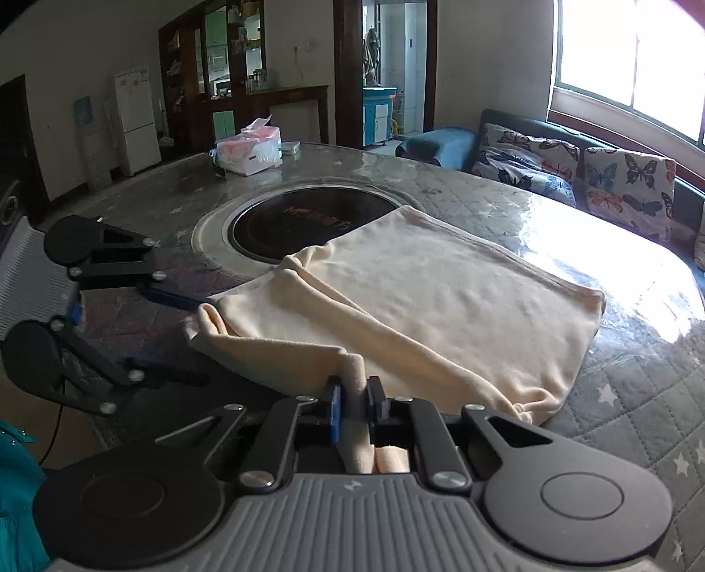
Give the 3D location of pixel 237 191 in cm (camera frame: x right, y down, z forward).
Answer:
(-20.6, -20.5, 53.1)

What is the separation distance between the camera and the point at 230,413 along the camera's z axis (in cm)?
8.5

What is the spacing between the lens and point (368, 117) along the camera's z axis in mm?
2966

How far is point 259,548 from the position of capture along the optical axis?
41 millimetres

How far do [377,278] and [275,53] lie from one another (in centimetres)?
309.7

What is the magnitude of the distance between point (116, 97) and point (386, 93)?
3240mm

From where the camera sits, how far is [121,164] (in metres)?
3.249

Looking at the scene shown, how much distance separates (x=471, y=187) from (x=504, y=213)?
10.9 cm

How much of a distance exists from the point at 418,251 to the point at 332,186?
0.258 metres

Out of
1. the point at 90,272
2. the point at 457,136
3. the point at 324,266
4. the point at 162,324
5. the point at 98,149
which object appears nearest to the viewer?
the point at 90,272

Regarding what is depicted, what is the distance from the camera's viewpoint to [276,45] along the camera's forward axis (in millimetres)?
2204

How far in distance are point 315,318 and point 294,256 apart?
0.095 meters

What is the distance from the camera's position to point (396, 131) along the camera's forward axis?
3.838 metres

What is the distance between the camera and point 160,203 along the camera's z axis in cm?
52.0

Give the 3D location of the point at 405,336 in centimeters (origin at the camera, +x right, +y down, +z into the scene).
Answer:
(3.6, 2.2, 22.8)

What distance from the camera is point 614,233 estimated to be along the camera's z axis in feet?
1.398

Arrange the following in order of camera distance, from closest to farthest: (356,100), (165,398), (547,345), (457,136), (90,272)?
(90,272)
(165,398)
(547,345)
(457,136)
(356,100)

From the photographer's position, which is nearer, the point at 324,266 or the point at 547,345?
the point at 547,345

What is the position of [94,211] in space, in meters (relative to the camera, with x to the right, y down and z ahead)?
(-0.592, -0.216, 0.549)

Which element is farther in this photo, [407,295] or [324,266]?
[324,266]

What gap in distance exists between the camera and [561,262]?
34.6 centimetres

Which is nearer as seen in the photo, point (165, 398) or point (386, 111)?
point (165, 398)

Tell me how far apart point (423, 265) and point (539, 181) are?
1525 mm
